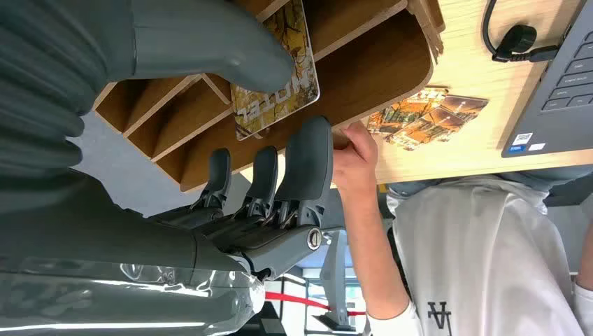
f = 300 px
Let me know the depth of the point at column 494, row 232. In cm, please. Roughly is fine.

~57 cm.

